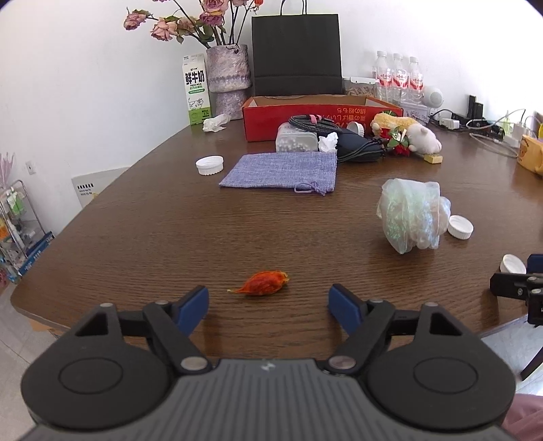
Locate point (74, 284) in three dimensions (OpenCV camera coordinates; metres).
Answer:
(-0.186, 0.055, 0.186)

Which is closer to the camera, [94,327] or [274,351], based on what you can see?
[94,327]

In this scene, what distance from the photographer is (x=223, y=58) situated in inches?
23.78

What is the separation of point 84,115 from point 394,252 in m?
1.229

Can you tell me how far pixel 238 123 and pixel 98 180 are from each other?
80.8 centimetres

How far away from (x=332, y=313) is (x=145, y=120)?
0.991 m

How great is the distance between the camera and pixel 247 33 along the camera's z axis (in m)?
0.648

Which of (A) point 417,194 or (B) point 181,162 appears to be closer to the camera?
(A) point 417,194

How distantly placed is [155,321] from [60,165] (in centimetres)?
141.9

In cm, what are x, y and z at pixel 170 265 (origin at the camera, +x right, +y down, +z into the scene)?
(-8.5, 3.3, 20.4)

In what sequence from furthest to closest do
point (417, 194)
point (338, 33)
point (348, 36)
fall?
point (348, 36)
point (338, 33)
point (417, 194)

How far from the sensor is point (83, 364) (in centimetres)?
4.7

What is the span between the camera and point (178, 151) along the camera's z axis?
49.4cm

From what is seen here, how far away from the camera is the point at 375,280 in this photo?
0.173 meters

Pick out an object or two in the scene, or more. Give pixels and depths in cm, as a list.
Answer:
- brown table (170, 237): 23.7 cm
- red cardboard box (319, 112): 44.3 cm
- purple cloth pouch (282, 170): 33.6 cm
- dried orange flower bud (263, 282): 16.7 cm
- plush toy (407, 134): 38.1 cm

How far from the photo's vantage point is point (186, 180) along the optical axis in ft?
1.152

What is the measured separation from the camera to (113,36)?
0.632 metres

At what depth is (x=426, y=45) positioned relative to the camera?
0.588m
